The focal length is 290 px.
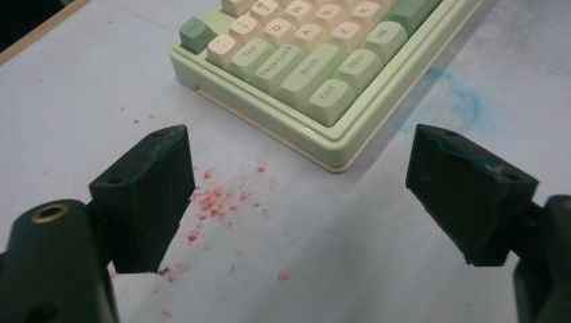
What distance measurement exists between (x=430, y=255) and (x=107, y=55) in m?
0.302

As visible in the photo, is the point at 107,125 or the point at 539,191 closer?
the point at 539,191

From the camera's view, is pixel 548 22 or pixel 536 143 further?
pixel 548 22

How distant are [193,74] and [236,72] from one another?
39mm

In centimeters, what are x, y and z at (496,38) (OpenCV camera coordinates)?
(12.1, -7.1, 16.6)

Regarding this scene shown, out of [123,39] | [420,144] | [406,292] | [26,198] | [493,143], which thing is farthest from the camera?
[123,39]

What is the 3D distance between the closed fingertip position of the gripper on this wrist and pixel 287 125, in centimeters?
4.1

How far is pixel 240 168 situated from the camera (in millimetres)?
165

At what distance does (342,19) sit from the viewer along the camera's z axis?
0.167 meters

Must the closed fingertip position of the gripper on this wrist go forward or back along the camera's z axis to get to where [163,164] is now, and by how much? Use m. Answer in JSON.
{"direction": "back", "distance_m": 0.024}

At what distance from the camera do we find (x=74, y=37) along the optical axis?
30.5 centimetres

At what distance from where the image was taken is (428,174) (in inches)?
3.61

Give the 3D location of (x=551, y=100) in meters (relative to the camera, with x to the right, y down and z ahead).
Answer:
(0.128, -0.030, 0.140)

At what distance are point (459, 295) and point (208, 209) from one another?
120 millimetres

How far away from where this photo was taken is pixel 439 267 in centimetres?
11.6

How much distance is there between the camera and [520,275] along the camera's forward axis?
0.216 feet

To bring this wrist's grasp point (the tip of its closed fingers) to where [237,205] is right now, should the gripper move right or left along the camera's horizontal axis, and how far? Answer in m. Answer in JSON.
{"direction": "left", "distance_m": 0.030}

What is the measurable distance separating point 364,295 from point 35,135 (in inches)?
10.54

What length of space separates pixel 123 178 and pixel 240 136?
0.109 m

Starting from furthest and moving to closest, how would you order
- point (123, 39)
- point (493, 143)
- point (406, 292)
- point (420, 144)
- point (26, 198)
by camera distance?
point (123, 39) > point (26, 198) > point (493, 143) > point (406, 292) > point (420, 144)

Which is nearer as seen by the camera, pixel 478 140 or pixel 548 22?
pixel 478 140

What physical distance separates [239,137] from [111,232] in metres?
0.112

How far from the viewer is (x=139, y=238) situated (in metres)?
0.072

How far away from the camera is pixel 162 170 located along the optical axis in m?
0.083

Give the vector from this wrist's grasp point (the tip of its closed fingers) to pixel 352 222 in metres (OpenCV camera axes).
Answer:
(0.026, 0.033, 0.027)

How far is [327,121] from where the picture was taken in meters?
0.137

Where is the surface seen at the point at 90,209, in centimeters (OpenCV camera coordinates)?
(-4.8, 1.2, 7.1)
